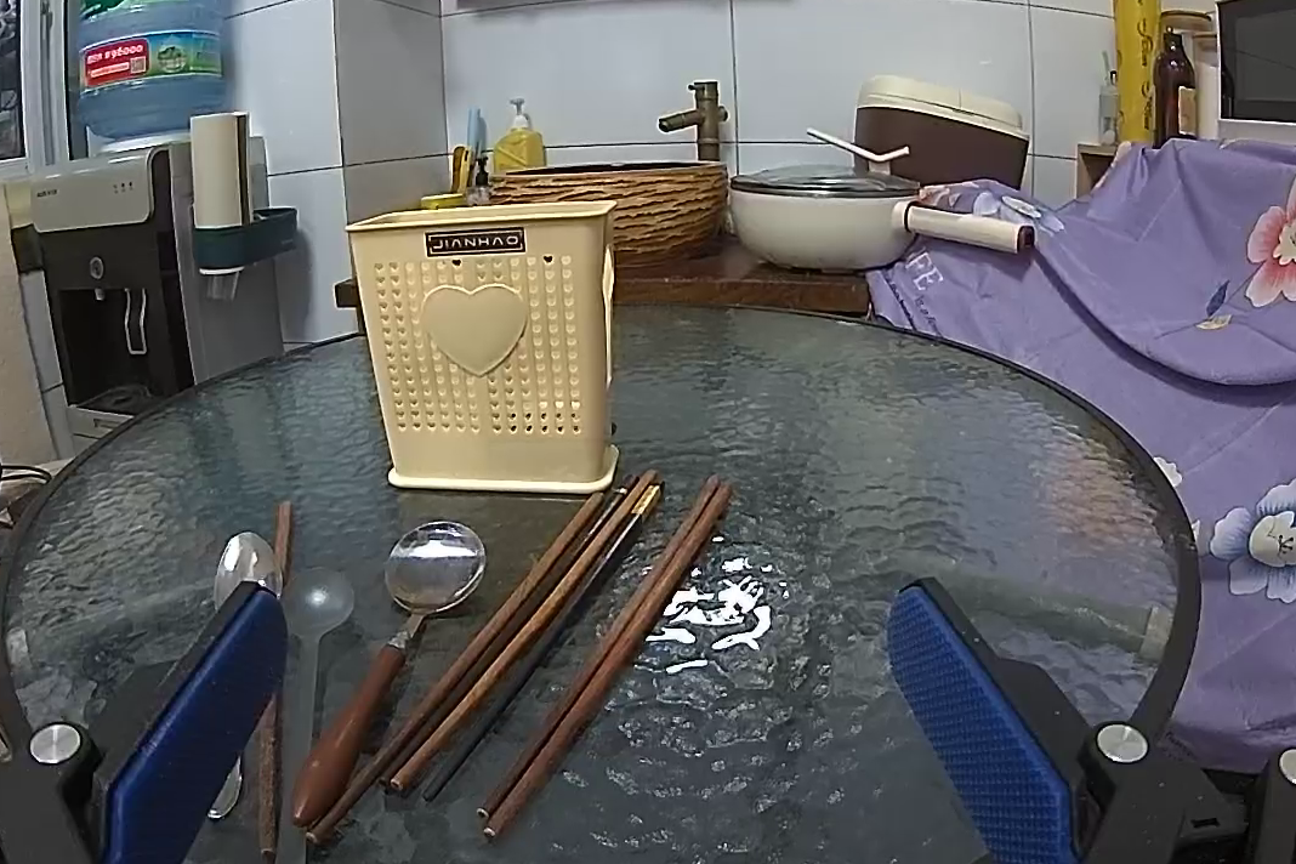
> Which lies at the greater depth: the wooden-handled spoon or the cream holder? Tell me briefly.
That would be the cream holder.
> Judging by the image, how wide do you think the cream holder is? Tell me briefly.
Probably around 0.134 meters.
